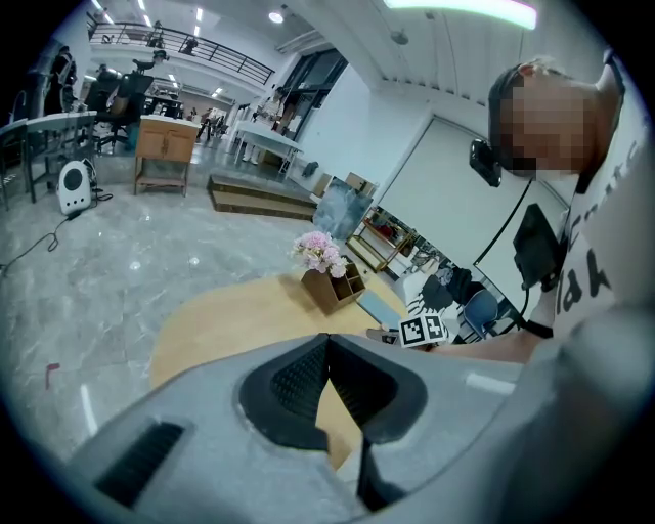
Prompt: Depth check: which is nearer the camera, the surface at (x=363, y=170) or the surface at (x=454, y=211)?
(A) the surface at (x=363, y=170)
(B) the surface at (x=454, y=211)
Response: B

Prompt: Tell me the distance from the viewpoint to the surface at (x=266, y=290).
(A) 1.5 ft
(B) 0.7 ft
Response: A

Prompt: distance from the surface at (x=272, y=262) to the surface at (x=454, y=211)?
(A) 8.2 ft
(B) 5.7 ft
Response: A

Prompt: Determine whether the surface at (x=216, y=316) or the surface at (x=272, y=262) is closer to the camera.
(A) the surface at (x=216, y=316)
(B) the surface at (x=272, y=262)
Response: A

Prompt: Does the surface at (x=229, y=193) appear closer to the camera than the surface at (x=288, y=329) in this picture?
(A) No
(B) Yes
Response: A

